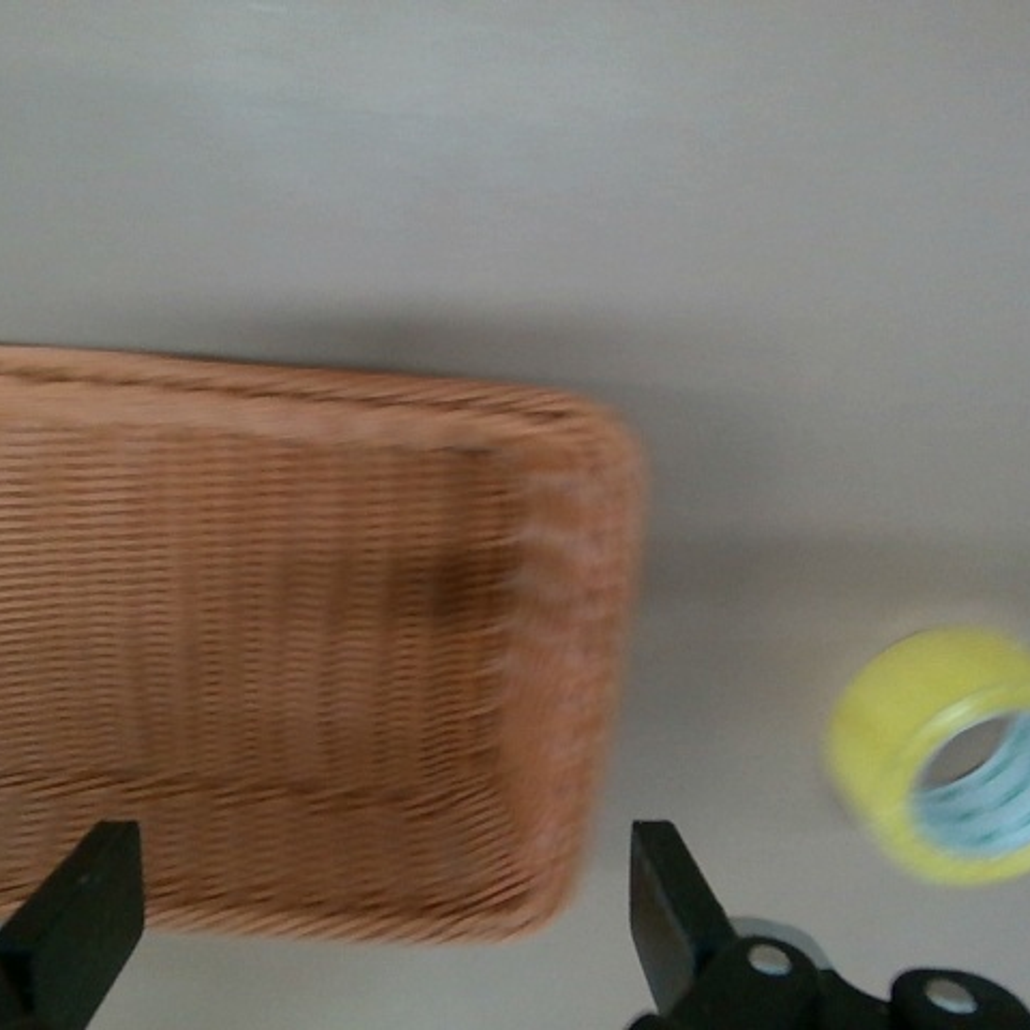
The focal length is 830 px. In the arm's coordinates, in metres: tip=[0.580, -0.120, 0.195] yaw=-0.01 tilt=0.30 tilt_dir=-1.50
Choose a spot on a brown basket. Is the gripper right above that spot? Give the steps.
Brown basket: pixel (277, 616)
Where the gripper would land: (401, 495)
Offset right in the image: about -0.056 m
Offset up in the image: about -0.055 m
Image right, in the arm's axes = (cos(yaw), sin(yaw)) = (cos(-0.01), sin(-0.01)) = (1.000, -0.010)
Image up, in the arm's axes = (-sin(yaw), cos(yaw)) = (0.010, 1.000)
Move = offset right * image right + offset up * image up = -0.056 * (1.000, -0.010) + (-0.055) * (0.010, 1.000) = (-0.057, -0.054) m
New position = tip + move = (0.580, -0.120) + (-0.057, -0.054) = (0.523, -0.174) m
Length of the move = sqrt((-0.057)^2 + (-0.054)^2) = 0.079 m
Lined up (within 0.02 m)? 0.079 >= 0.02, so no
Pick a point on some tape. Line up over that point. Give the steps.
Tape: pixel (979, 827)
Where the gripper would land: (401, 495)
Offset right in the image: about 0.269 m
Offset up in the image: about -0.166 m
Image right, in the arm's axes = (cos(yaw), sin(yaw)) = (cos(-0.01), sin(-0.01)) = (1.000, -0.010)
Image up, in the arm's axes = (-sin(yaw), cos(yaw)) = (0.010, 1.000)
Move = offset right * image right + offset up * image up = 0.269 * (1.000, -0.010) + (-0.166) * (0.010, 1.000) = (0.267, -0.169) m
New position = tip + move = (0.580, -0.120) + (0.267, -0.169) = (0.847, -0.289) m
Length of the move = sqrt(0.267^2 + (-0.169)^2) = 0.316 m
Lined up before moving (within 0.02 m)? 0.316 >= 0.02, so no
